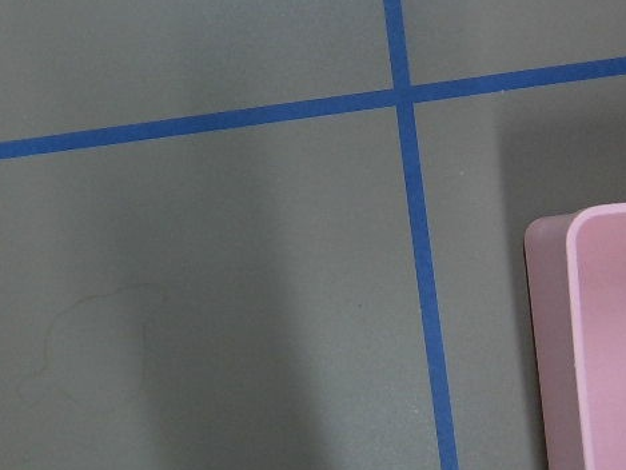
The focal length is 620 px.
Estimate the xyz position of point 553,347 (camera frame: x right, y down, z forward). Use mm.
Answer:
(119, 56, 305)

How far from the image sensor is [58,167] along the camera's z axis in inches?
14.64

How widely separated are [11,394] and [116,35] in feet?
0.735

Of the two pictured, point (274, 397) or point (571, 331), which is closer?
point (571, 331)

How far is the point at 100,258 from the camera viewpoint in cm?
37.3

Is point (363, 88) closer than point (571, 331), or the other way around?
point (571, 331)

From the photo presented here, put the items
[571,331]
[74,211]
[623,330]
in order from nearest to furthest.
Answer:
[571,331], [623,330], [74,211]

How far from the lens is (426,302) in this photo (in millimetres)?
361

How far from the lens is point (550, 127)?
0.350 metres

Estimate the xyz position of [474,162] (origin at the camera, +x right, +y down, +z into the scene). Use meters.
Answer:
(0.094, -0.042, 0.354)

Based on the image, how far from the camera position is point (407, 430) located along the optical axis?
1.201 feet

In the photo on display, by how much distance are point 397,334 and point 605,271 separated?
0.124 meters

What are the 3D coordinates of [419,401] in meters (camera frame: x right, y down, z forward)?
(0.063, 0.097, 0.365)

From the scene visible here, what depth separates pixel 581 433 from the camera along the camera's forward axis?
25.9cm

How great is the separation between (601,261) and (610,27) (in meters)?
0.134

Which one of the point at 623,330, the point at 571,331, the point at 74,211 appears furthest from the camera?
the point at 74,211

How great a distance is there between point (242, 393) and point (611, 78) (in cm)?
28.3

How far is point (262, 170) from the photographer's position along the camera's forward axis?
1.192 ft

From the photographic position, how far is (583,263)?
34.9cm

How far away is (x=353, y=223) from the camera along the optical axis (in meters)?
0.361

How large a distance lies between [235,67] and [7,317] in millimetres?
203

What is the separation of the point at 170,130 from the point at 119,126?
0.031m

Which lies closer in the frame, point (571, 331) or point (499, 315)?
point (571, 331)
